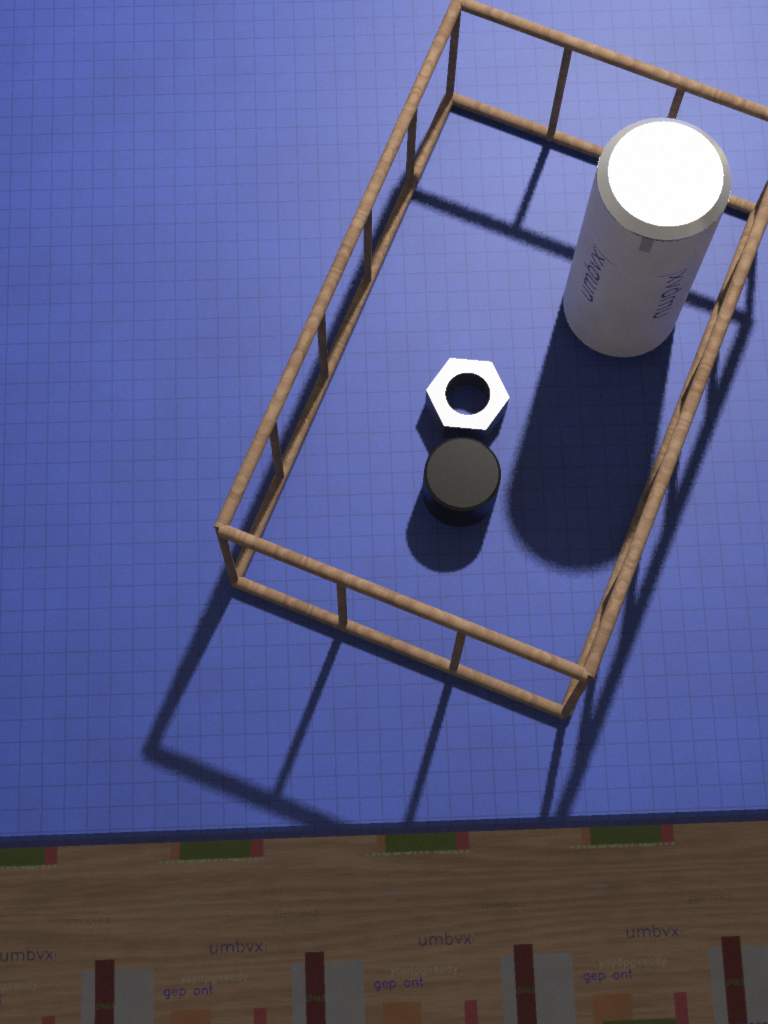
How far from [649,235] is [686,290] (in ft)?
0.246

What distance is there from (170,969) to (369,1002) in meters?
0.185

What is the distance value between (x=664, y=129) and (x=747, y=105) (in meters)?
0.073

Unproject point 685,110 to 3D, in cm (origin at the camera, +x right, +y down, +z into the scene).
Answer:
(14.4, -19.2, 86.6)

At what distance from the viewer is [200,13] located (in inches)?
34.59

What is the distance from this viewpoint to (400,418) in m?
0.821

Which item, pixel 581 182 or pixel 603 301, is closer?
pixel 603 301

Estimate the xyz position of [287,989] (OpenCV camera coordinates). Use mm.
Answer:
(-88, 437, 1661)

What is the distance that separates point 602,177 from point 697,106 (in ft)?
0.592

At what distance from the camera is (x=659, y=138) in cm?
71.3

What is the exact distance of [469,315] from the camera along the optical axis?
0.836 m

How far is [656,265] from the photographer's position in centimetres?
72.8

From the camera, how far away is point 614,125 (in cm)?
86.4

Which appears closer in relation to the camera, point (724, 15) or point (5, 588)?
point (5, 588)

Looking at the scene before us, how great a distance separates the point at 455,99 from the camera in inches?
33.86

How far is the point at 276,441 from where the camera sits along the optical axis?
75.6 centimetres

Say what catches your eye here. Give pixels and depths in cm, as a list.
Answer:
- nut [477,379]: 81.5 cm
- can [644,234]: 70.5 cm

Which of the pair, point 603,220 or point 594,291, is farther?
point 594,291
